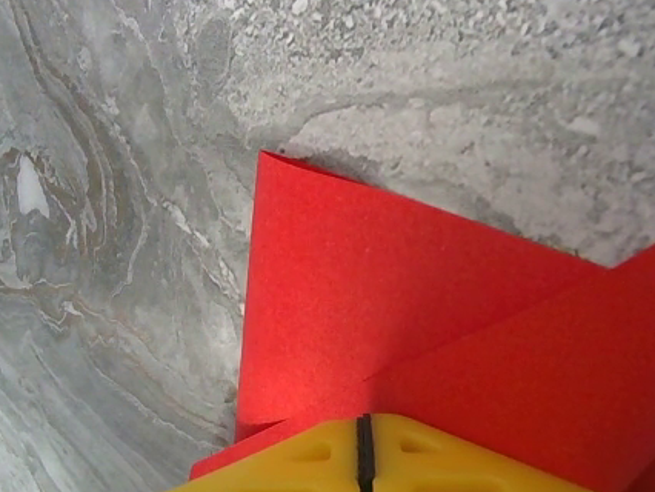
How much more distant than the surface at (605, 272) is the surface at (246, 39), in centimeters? It's 3.6 cm farther away.
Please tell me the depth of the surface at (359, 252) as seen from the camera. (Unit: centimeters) That's 9.0 cm.
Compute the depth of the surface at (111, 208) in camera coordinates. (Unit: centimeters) Depth: 14.6 cm.
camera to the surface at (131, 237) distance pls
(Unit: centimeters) Approximately 14.1 cm.
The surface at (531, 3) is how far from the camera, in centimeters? I'd estimate 6.7 cm.
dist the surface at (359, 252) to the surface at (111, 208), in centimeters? I get 8.0 cm.
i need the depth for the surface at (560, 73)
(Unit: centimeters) Roughly 6.6 cm from the viewpoint.
